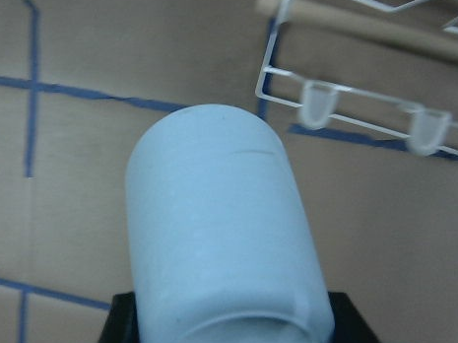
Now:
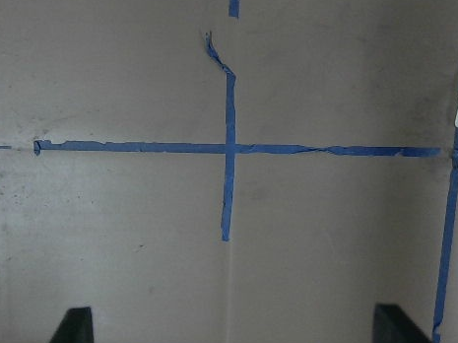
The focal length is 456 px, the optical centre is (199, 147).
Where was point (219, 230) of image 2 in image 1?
[22, 165]
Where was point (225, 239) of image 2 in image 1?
[28, 175]
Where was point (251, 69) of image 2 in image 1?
[55, 6]
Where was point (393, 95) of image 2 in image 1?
[194, 50]
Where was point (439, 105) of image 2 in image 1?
[242, 68]
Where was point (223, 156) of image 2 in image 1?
[26, 92]
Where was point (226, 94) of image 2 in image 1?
[30, 29]
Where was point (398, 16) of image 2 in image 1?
out of view
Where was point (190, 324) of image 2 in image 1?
out of view
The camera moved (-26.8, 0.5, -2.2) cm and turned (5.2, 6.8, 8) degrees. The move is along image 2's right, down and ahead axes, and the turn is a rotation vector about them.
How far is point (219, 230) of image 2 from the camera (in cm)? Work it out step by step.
Same point in image 1: (22, 165)
Lens distortion: small
Without the rotation = (22, 165) rotated by (-5.2, -6.8, -8) degrees = (-38, 239)
Shift in x = -38 - 219 = -257 px
Pixels from centre = -38 - 199 = -237 px
Depth = (focal length · move right - pixels from centre · move ahead) / shift = (456 · (-26.8) - (-237) · (-2.2)) / (-257) = (-12220.8 - 521.4) / (-257) = -12742.2 / (-257) = 49.6 cm
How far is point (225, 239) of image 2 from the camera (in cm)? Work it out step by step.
Same point in image 1: (28, 175)
Lens distortion: small
Without the rotation = (28, 175) rotated by (-5.2, -6.8, -8) degrees = (-30, 249)
Shift in x = -30 - 225 = -255 px
Pixels from centre = -30 - 199 = -229 px
Depth = (focal length · move right - pixels from centre · move ahead) / shift = (456 · (-26.8) - (-229) · (-2.2)) / (-255) = (-12220.8 - 503.8) / (-255) = -12724.6 / (-255) = 49.9 cm
